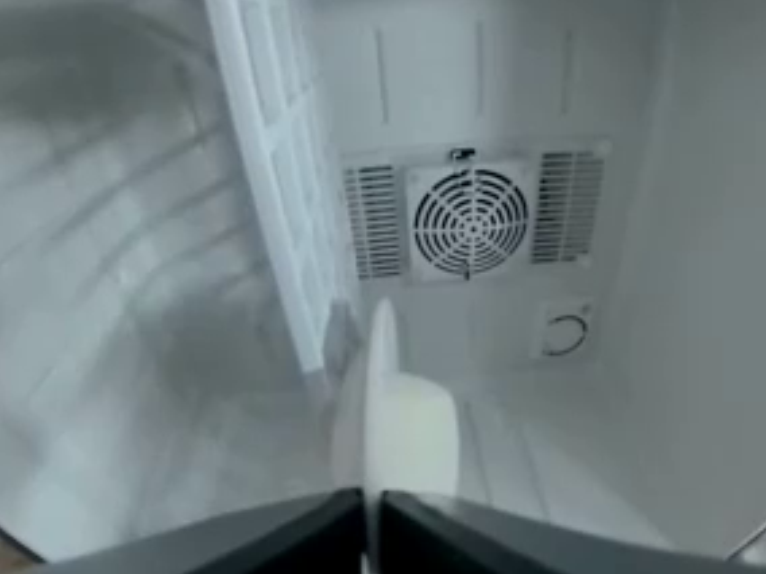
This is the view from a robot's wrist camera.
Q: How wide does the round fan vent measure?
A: 7.8 centimeters
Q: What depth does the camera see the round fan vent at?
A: 26.3 centimeters
